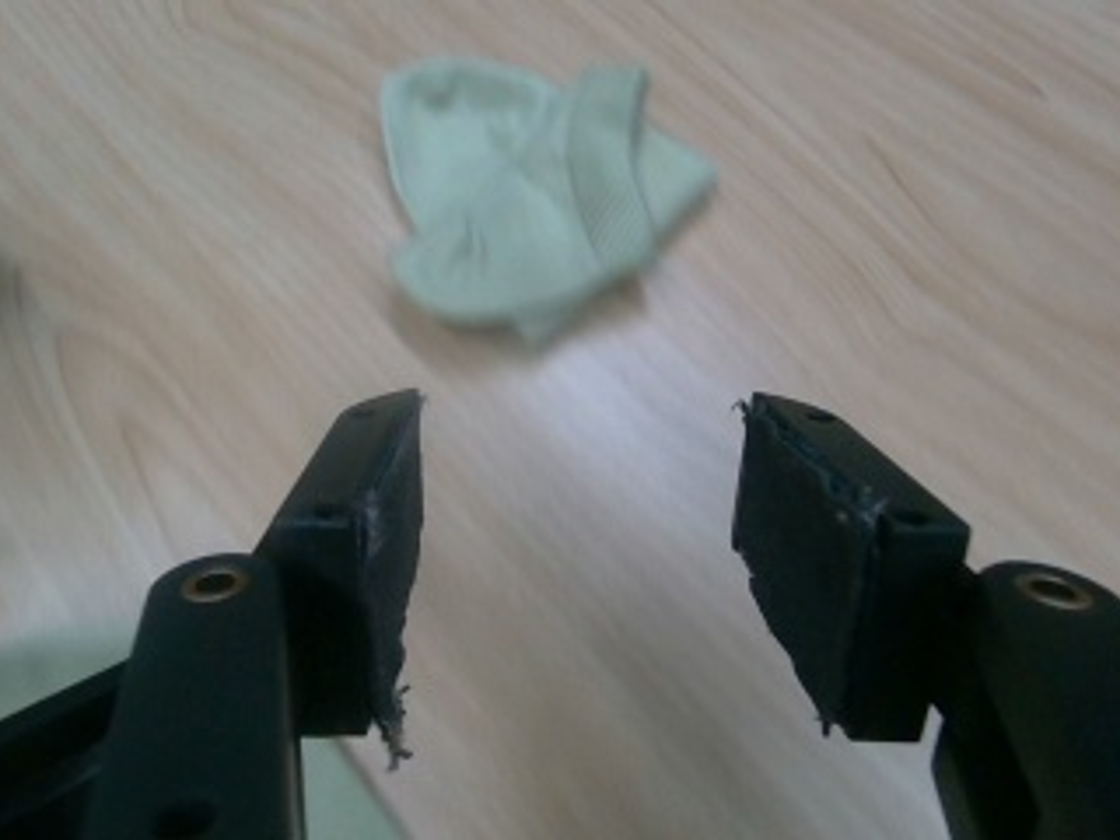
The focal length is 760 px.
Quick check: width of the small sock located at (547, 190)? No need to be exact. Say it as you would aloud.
Eighty-eight millimetres.
